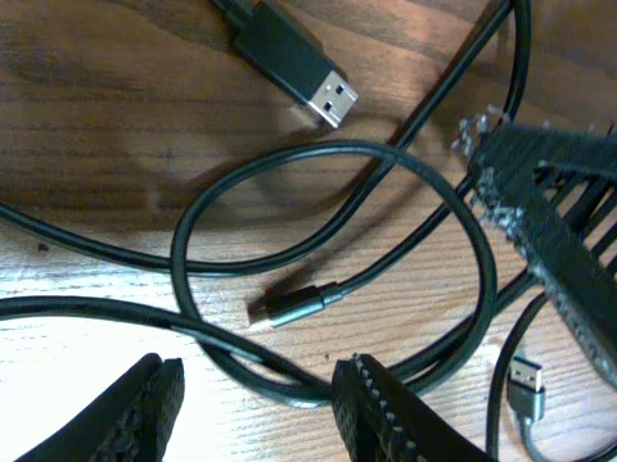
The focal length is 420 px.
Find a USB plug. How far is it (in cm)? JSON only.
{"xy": [279, 49], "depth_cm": 11.3}
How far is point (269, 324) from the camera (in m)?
0.145
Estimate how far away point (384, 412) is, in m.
0.071
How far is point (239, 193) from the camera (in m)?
0.128
